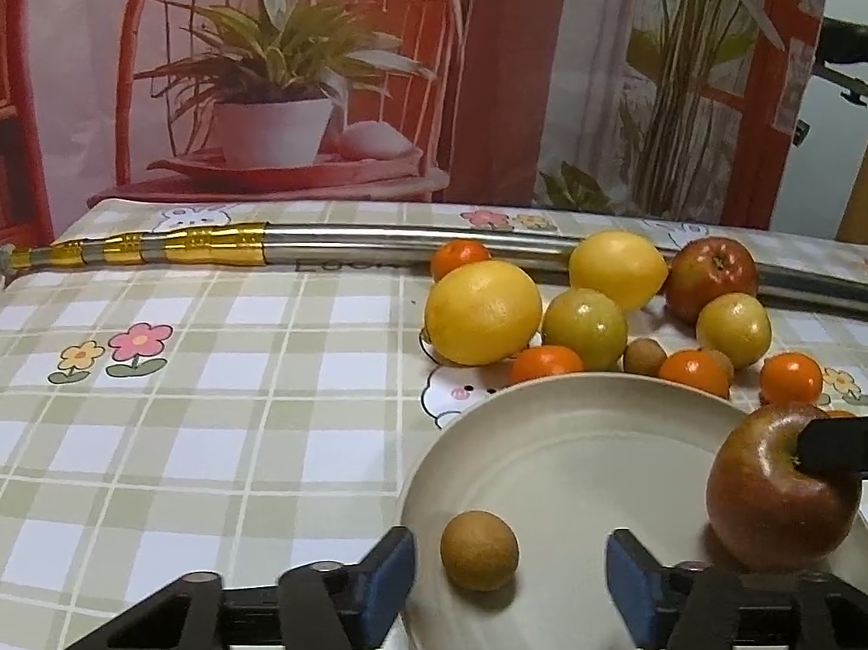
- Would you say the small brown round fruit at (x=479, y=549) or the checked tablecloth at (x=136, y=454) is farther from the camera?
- the checked tablecloth
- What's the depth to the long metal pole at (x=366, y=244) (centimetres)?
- 38.2 centimetres
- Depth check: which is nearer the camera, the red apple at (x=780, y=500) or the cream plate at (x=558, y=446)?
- the red apple
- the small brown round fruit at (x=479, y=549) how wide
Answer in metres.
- 0.027 metres
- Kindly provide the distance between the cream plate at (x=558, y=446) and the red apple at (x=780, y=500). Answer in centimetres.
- 10.6 centimetres
